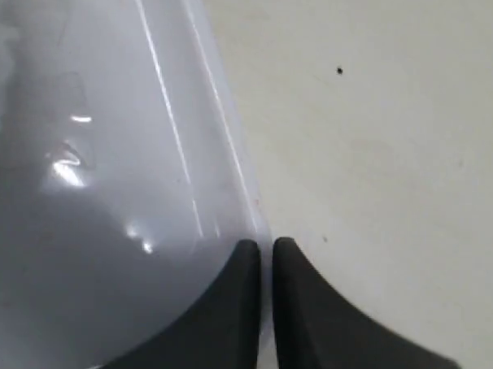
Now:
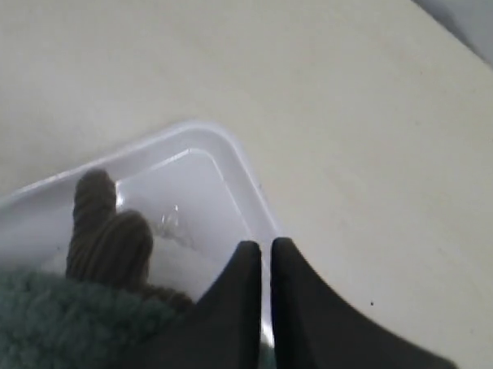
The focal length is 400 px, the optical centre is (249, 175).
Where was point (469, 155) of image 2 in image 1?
out of view
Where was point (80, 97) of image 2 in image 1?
out of view
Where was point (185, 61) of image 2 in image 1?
out of view
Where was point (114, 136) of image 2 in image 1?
out of view
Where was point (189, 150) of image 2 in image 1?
out of view
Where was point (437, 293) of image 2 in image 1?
[465, 99]
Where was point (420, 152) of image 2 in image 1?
out of view
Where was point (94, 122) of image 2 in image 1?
out of view
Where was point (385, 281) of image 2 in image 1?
[378, 43]
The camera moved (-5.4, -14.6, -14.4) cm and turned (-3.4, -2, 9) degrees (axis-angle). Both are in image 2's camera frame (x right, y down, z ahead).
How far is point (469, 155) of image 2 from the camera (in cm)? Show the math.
In image 1: out of view, so can't triangulate
Estimated depth ≈ 32.4 cm
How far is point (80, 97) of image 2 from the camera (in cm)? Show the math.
In image 1: out of view, so can't triangulate
Estimated depth ≈ 24.7 cm
